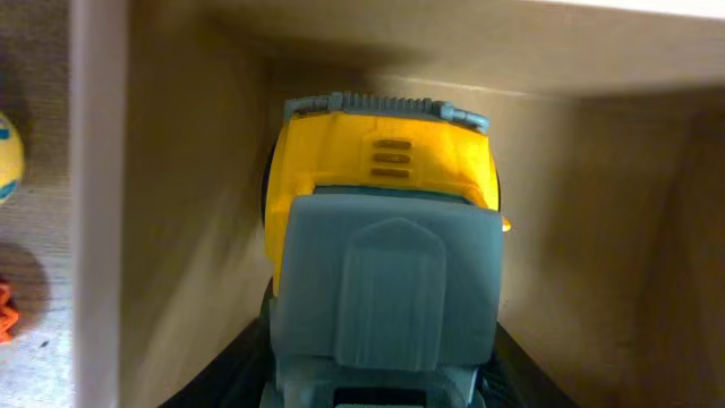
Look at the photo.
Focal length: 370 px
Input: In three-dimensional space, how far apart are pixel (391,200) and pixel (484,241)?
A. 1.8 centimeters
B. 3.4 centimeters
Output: A
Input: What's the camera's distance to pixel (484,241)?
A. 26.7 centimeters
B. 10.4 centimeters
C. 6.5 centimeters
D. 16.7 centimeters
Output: C
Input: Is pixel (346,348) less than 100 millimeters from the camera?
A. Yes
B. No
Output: A
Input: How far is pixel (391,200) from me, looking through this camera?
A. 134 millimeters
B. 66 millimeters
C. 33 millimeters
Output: B
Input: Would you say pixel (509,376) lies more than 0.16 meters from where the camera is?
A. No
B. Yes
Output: A
